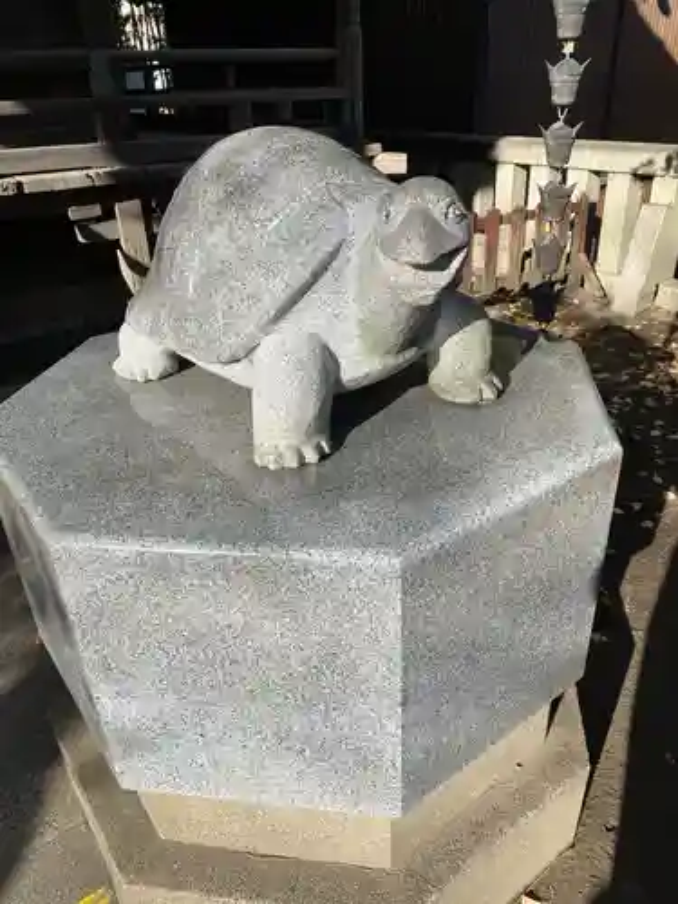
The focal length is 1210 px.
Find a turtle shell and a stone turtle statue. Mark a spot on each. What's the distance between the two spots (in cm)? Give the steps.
Turtle shell: at (248, 239), depth ≈ 185.6 cm
Stone turtle statue: at (306, 286), depth ≈ 182.8 cm
Gap in the image plane ≈ 11.8 cm
Depth gap = 185.6 - 182.8 = 2.8 cm
Total distance = √(gap in the image plane² + depth gap²) = √(11.8² + 2.8²) = 12.1 cm
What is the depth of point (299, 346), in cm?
183.9
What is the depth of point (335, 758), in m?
1.84
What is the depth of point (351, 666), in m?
1.75
